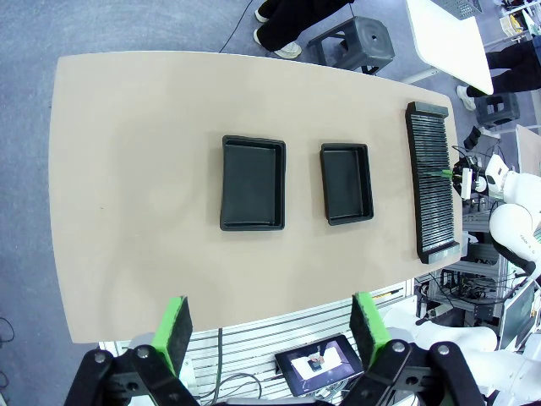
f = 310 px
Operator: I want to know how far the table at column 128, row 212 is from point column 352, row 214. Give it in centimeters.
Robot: Approx. 51.9 centimeters.
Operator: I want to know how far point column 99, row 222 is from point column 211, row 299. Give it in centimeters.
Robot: Approx. 27.7 centimeters.
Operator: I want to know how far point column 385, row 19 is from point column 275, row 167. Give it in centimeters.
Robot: Approx. 209.9 centimeters.
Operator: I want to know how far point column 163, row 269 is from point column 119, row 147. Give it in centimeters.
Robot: Approx. 25.5 centimeters.
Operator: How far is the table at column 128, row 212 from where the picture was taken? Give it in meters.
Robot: Approx. 0.546 meters.
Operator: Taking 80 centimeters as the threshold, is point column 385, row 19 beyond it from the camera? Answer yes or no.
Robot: Yes.
